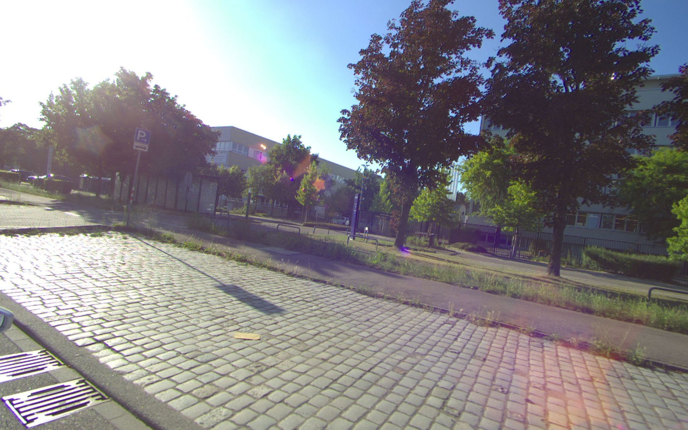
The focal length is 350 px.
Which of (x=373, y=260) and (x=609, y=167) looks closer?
(x=373, y=260)

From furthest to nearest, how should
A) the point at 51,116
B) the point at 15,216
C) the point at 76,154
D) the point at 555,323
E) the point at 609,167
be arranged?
the point at 76,154 > the point at 51,116 > the point at 609,167 > the point at 15,216 > the point at 555,323

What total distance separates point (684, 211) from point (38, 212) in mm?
34472

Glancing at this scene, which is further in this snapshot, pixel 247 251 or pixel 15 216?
pixel 15 216

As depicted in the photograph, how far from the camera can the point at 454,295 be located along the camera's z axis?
7451mm

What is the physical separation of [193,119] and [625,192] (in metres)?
39.1

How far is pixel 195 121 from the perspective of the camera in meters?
23.9

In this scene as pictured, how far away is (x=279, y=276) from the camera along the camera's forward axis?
772 centimetres

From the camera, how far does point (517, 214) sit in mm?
27811

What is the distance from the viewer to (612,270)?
24743mm

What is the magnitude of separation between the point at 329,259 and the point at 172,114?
730 inches

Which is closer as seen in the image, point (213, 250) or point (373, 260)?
point (213, 250)

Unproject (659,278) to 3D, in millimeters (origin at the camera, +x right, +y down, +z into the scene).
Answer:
(21538, 3571, 24242)

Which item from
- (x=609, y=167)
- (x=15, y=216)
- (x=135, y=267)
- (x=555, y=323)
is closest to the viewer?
(x=555, y=323)

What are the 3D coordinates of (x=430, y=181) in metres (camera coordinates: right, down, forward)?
(3.97, -1.92, 16.52)

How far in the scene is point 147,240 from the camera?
34.6 feet

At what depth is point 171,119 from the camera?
23244 mm

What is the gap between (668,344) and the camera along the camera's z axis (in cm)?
568

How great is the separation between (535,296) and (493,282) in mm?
1369

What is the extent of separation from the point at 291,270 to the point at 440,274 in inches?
163

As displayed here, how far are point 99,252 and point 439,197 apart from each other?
27.6m

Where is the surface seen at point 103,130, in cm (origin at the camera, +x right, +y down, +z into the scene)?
(-1819, -677, 2655)

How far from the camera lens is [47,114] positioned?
27847 mm
